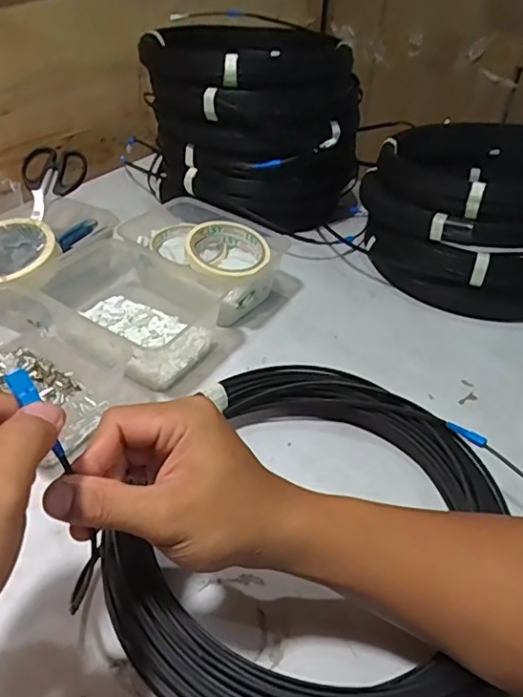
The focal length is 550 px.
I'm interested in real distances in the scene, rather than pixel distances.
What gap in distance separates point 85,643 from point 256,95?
56.9cm

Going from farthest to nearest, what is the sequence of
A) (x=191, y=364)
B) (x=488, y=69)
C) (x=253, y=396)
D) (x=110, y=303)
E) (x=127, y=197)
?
(x=488, y=69) > (x=127, y=197) > (x=110, y=303) > (x=191, y=364) > (x=253, y=396)

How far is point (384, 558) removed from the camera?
0.297 m

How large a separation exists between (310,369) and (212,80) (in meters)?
0.375

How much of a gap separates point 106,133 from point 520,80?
861mm

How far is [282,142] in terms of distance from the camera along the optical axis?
0.673 m

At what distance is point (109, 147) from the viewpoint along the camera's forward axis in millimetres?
1023

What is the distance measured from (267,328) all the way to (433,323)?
0.188m

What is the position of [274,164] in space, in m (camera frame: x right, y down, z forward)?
(0.016, -0.229, 0.687)

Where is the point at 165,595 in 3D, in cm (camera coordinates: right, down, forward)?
(-5.8, 14.8, 33.1)

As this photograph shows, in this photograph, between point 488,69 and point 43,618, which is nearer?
point 43,618

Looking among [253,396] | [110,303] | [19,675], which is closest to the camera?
[19,675]

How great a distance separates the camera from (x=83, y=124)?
0.949 metres

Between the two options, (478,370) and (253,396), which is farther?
(478,370)

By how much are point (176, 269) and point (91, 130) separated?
20.46 inches

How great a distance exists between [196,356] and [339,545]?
292 millimetres

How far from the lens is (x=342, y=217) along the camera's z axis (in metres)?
0.794

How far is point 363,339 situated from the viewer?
1.951ft

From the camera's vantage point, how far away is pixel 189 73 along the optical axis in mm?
650

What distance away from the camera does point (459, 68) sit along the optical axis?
3.952 feet

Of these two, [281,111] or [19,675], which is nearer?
[19,675]

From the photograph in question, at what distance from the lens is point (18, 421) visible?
23.7cm

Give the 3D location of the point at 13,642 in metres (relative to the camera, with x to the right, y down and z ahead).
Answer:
(-0.158, 0.188, 0.352)
